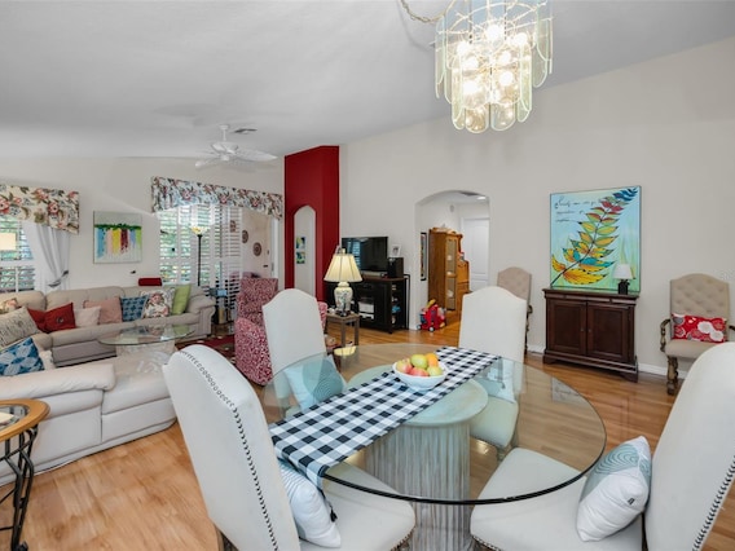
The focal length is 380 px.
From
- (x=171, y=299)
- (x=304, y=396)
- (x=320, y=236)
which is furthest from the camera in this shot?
(x=320, y=236)

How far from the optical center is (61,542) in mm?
1630

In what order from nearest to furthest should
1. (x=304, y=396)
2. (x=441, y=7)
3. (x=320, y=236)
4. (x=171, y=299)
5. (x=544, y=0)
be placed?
(x=304, y=396) → (x=544, y=0) → (x=441, y=7) → (x=171, y=299) → (x=320, y=236)

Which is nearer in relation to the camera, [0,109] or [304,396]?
[304,396]

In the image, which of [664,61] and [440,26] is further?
[664,61]

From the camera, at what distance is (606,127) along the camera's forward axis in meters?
4.25

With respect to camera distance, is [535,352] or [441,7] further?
[535,352]

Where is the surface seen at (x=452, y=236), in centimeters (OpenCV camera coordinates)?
(170, -80, 769)

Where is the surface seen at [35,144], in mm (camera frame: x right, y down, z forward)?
(-3686, -1456, 3991)

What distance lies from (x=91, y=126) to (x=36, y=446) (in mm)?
3075

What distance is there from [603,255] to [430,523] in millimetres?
3749

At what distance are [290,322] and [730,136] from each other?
434cm

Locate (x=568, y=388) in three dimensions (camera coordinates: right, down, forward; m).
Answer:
(1.02, 0.58, 1.96)

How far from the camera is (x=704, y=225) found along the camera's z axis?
12.4 ft

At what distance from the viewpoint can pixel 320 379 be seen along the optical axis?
6.32 feet

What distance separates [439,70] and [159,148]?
4110 millimetres

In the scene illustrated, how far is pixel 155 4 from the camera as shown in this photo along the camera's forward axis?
2.11 metres

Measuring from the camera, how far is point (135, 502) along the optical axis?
1912 millimetres

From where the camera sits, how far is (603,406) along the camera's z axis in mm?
3208

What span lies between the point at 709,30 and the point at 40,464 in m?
6.04

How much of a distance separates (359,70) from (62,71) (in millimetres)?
2370

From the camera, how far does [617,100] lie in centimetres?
415

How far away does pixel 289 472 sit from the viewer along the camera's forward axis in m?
1.09
